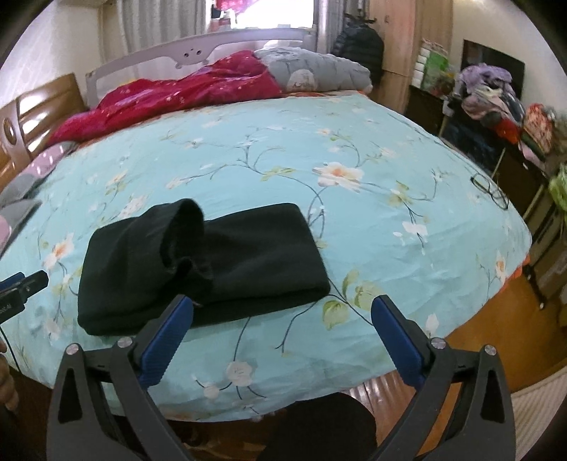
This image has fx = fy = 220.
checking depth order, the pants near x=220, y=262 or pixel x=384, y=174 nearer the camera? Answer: the pants near x=220, y=262
